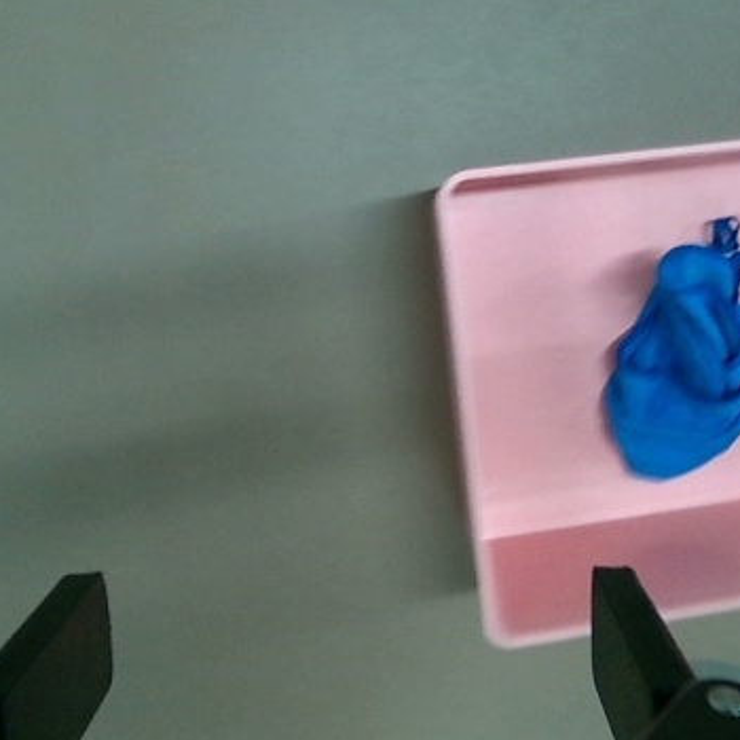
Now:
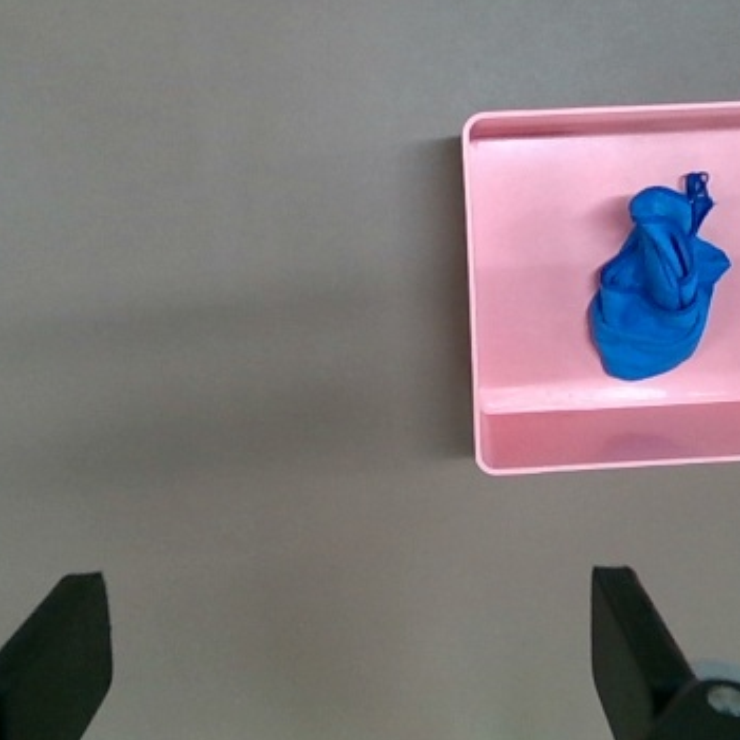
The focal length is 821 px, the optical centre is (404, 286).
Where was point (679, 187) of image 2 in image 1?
[705, 238]
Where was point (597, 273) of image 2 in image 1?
[610, 352]
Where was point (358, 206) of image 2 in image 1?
[300, 291]
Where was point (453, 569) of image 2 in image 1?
[455, 731]
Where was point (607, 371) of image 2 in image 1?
[631, 471]
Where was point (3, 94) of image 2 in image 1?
out of view
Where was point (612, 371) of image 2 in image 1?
[636, 470]
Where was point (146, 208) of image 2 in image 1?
[18, 315]
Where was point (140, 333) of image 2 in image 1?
[24, 478]
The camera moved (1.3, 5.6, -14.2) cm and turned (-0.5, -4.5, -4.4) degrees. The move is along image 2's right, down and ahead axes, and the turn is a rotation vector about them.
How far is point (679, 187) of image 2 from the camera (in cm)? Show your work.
In image 1: (705, 238)
Lens distortion: small
Corrected for the turn = (705, 238) rotated by (0.5, 4.5, 4.4) degrees = (784, 256)
Disparity in x = 784 - 679 = 105 px
Pixels from centre = 784 - 404 = 380 px
Depth = (focal length × move right - pixels from centre × move ahead) / disparity = (821 × 1.3 - 380 × (-14.2)) / 105 = (1067.3 - (-5396)) / 105 = 6463.3 / 105 = 61.6 cm
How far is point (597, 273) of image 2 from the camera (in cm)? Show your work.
In image 1: (610, 352)
Lens distortion: small
Corrected for the turn = (610, 352) rotated by (0.5, 4.5, 4.4) degrees = (674, 365)
Disparity in y = 365 - 273 = 92 px
Pixels from centre = 365 - 286 = 79 px
Depth = (focal length × move down - pixels from centre × move ahead) / disparity = (821 × 5.6 - 79 × (-14.2)) / 92 = (4597.6 - (-1121.8)) / 92 = 5719.4 / 92 = 62.2 cm
